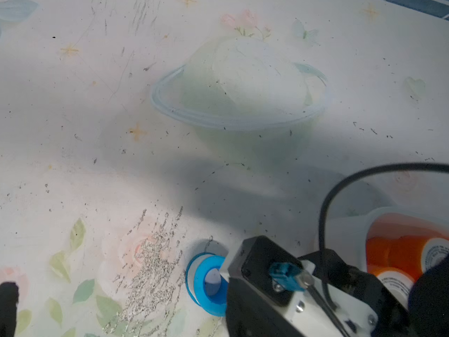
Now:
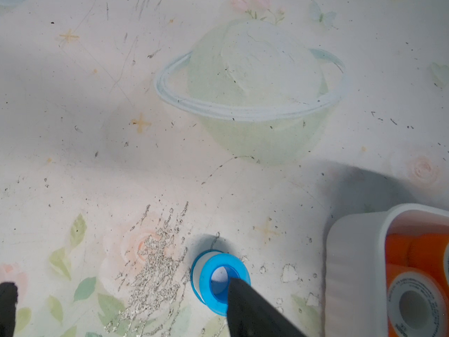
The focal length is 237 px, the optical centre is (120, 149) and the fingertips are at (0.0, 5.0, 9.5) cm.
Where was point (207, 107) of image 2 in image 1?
[200, 117]
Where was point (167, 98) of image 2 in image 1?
[162, 108]
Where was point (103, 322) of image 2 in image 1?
[101, 323]
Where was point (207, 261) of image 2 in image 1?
[200, 263]
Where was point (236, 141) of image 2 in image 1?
[228, 149]
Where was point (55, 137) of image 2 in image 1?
[56, 145]
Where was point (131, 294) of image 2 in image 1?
[128, 296]
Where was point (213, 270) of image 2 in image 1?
[207, 272]
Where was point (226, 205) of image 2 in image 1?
[219, 209]
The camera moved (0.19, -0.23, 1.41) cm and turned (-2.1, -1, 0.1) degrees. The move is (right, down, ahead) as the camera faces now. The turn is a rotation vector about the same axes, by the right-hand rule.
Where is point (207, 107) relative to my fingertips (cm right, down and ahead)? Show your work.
Match in image 1: (200, 117)
Lens distortion: small
Corrected for the turn = (200, 117) rotated by (2.1, 1, -0.1) degrees = (205, 108)
Disparity in x = 205 - 207 = -2 px, too small to triangulate
Depth ≈ 29.7 cm
Right of the camera ≈ 11.0 cm
Down from the camera ≈ -5.0 cm
Offset = (right, down, depth) - fingertips = (11.0, -5.0, 29.7) - (0.0, 5.0, 9.5) = (11.0, -10.0, 20.2) cm
Between the fingers? no
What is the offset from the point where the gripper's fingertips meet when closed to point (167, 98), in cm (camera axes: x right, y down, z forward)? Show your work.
Match in image 1: (162, 108)
Lens distortion: small
Corrected for the turn = (162, 108) rotated by (2.1, 1, -0.1) degrees = (167, 99)
Disparity in y = 99 - 98 = 1 px, too small to triangulate
Depth ≈ 29.3 cm
Right of the camera ≈ 5.8 cm
Down from the camera ≈ -5.9 cm
Offset = (right, down, depth) - fingertips = (5.8, -5.9, 29.3) - (0.0, 5.0, 9.5) = (5.8, -10.9, 19.8) cm
Between the fingers? no
